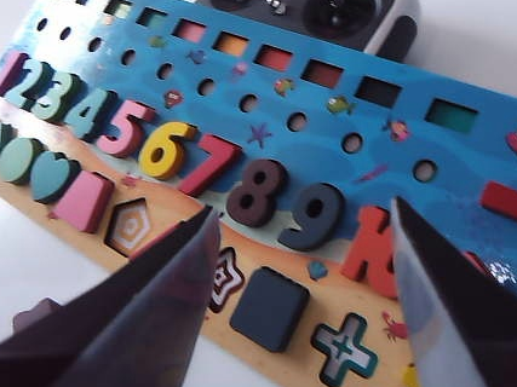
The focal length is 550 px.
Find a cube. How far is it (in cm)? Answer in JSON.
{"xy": [270, 305], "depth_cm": 27.8}
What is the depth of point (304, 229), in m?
0.285
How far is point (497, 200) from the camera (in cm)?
25.2
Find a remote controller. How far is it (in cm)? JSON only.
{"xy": [312, 1], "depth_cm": 37.5}
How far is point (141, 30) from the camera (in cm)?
39.4
